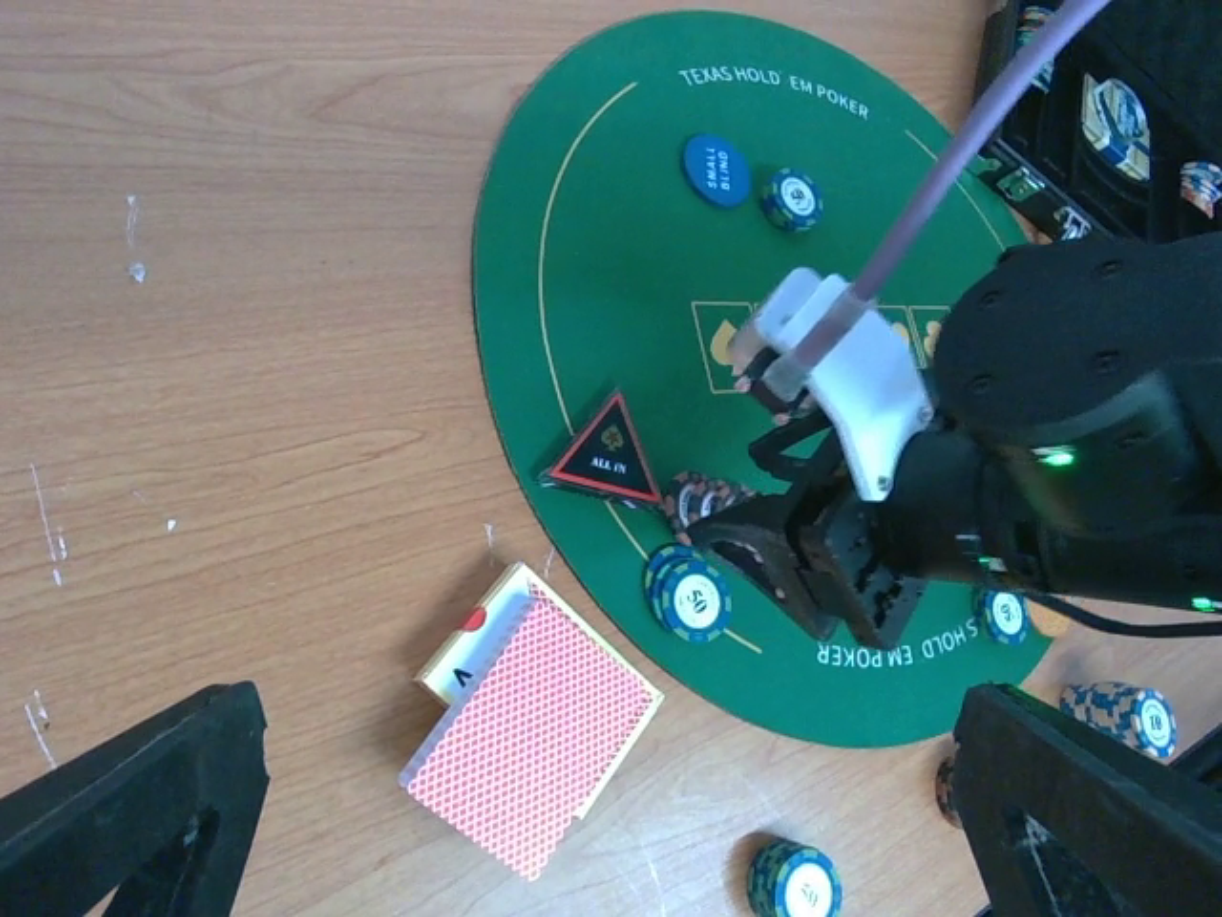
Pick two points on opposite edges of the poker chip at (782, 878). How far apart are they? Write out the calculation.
Physical span: about 4.4 cm
Edge pixels: (747, 878), (839, 878)
Span in pixels = 839 - 747 = 92 px
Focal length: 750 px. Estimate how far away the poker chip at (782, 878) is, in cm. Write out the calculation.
Distance = focal length * physical span / span in pixels = 750 * 4.4 / 92 = 35.9 cm
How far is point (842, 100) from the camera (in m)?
0.538
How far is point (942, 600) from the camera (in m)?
0.458
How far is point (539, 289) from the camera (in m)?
0.386
